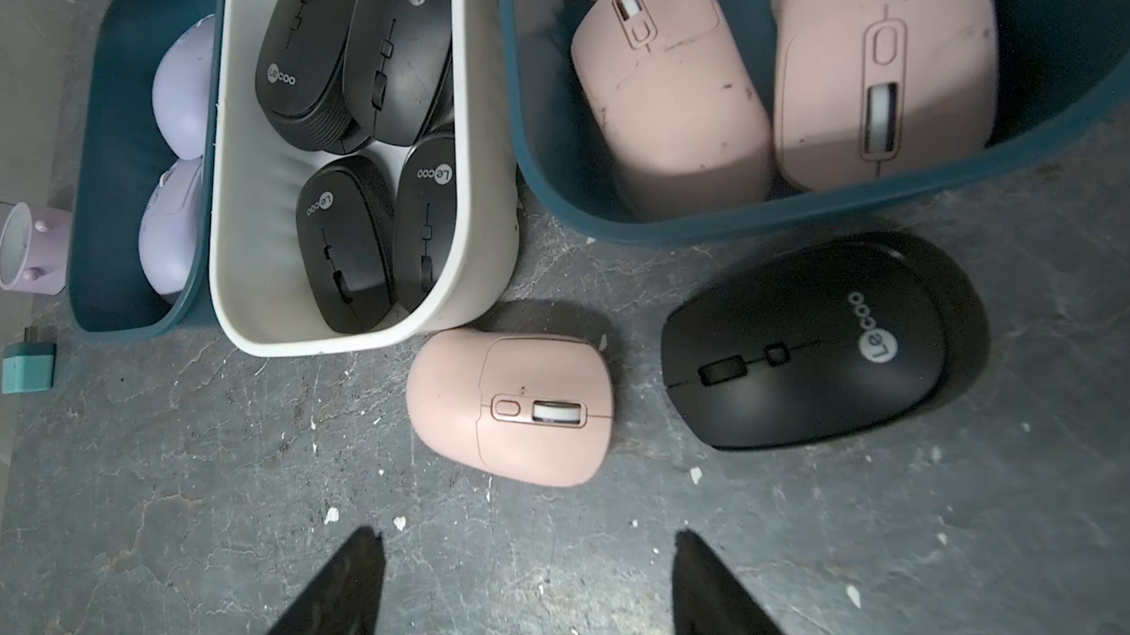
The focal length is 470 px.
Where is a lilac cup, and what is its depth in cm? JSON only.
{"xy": [32, 248], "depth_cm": 44.2}
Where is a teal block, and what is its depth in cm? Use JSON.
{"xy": [26, 366], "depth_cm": 44.7}
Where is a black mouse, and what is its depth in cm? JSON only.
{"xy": [824, 339], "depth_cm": 14.6}
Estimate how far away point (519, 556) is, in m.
0.22
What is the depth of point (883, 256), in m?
0.14
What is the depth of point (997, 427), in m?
0.15
